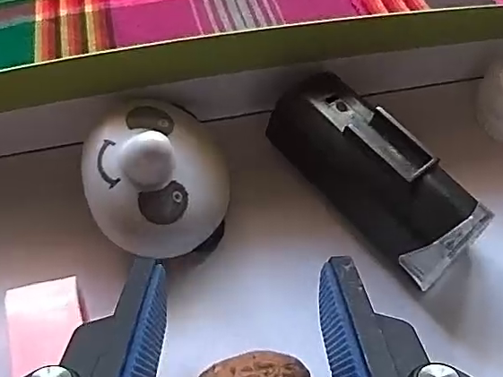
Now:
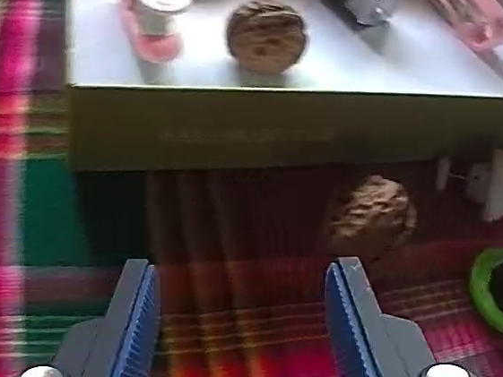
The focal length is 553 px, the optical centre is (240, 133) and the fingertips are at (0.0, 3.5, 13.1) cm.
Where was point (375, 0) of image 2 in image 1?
[445, 250]
